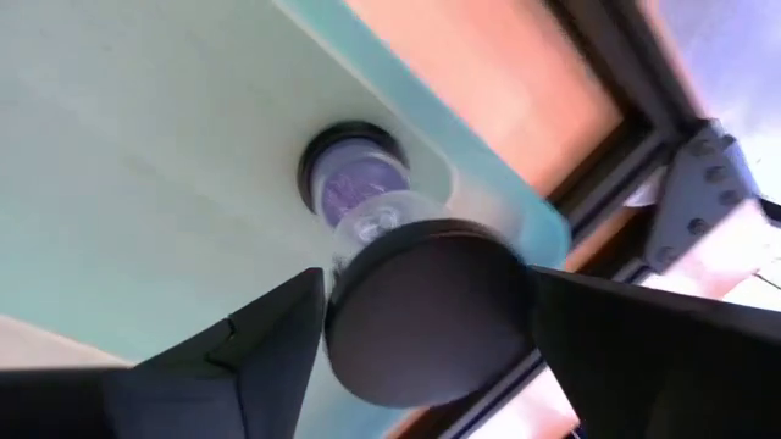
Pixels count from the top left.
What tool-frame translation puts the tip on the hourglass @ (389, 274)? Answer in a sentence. I can touch the hourglass @ (389, 274) with my fingertips by moving 1.0 centimeters left, 2.0 centimeters up and 3.1 centimeters back.
